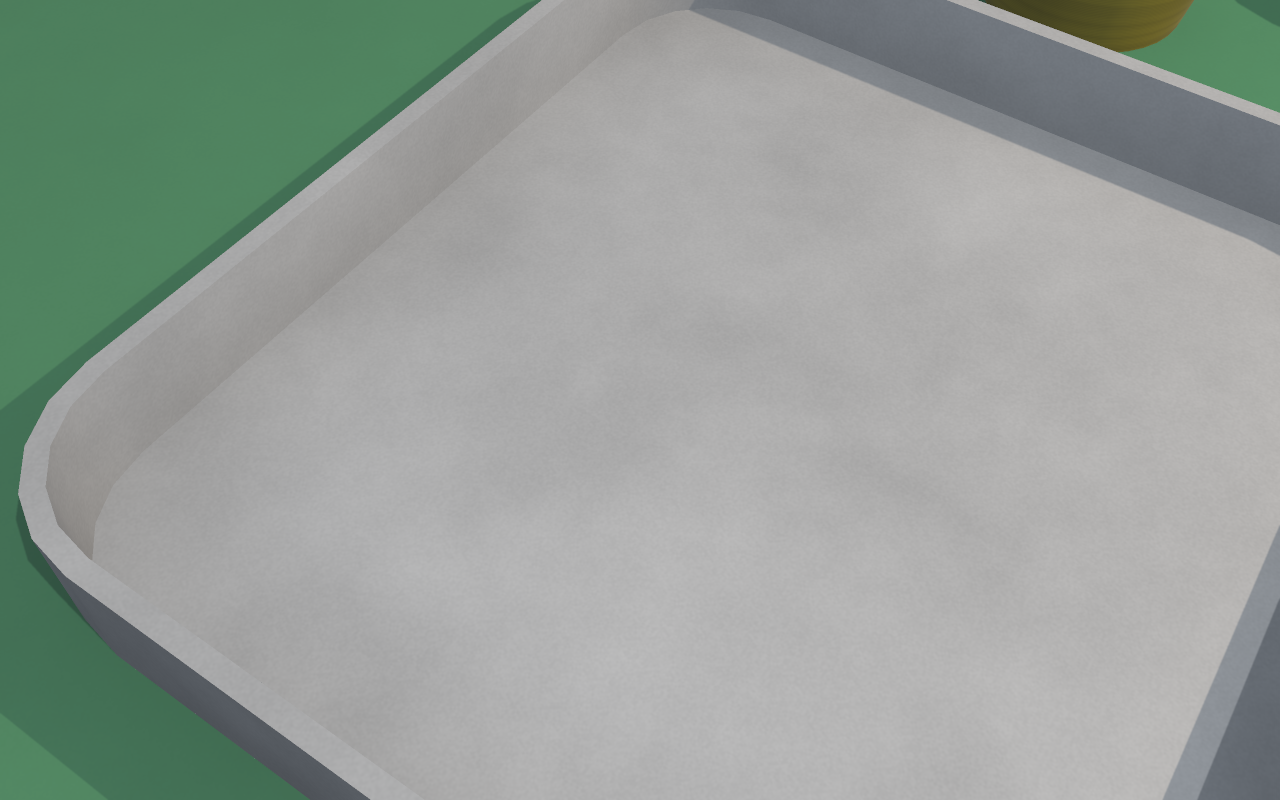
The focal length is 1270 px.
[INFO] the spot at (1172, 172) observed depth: 32.8 cm
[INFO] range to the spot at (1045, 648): 24.5 cm
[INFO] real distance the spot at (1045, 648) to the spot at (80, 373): 19.6 cm
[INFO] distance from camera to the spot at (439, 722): 23.4 cm
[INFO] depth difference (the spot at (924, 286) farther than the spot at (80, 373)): 5.6 cm
